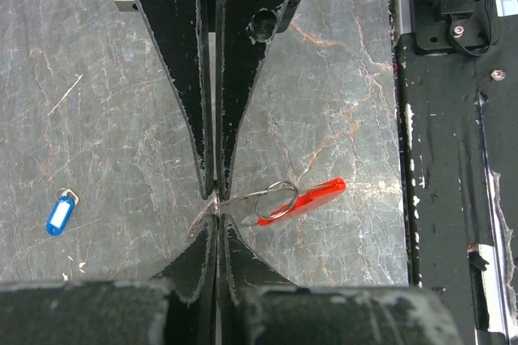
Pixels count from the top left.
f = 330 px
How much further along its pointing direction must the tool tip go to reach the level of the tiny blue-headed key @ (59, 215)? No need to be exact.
Estimated 5 inches.
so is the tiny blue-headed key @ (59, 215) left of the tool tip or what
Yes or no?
Yes
